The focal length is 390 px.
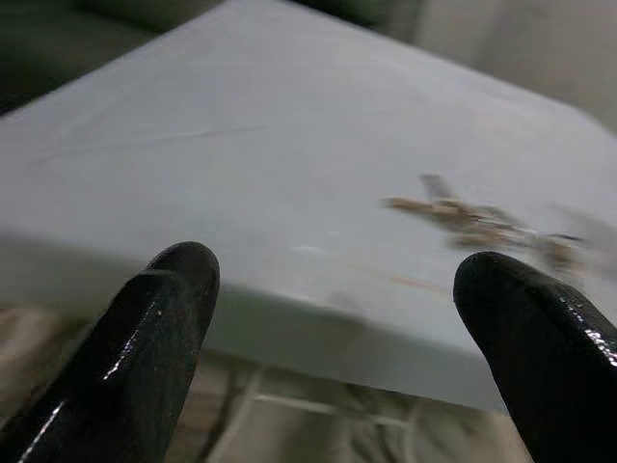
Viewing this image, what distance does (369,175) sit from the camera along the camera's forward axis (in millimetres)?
260

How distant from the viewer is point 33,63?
0.91 m

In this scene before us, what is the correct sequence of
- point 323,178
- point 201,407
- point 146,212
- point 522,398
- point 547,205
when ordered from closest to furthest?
point 522,398 → point 146,212 → point 323,178 → point 547,205 → point 201,407

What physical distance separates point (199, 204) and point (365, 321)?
3.45 inches

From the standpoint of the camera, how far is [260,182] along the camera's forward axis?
20.7cm

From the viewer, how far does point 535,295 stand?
0.244 ft

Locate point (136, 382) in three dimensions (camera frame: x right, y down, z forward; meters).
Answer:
(-0.027, 0.023, 0.059)

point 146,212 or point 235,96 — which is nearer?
point 146,212

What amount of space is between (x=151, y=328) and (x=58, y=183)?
4.66 inches

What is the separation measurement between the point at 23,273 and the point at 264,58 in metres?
0.33

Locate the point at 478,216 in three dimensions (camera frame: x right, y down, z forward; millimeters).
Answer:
(109, -10, 263)

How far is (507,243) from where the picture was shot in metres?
0.25

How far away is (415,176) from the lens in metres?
0.28

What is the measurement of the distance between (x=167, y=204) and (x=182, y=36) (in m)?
0.27

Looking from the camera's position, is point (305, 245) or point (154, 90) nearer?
point (305, 245)

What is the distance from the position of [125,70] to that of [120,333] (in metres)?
0.25

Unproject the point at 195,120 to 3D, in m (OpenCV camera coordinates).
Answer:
(-0.073, -0.067, 0.236)

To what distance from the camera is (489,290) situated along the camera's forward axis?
90 mm

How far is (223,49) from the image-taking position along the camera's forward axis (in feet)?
1.23

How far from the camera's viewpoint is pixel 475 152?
1.254ft

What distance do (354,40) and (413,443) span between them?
2.839 ft

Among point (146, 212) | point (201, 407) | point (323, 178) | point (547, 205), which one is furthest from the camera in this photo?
point (201, 407)

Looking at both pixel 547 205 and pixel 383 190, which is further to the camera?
pixel 547 205
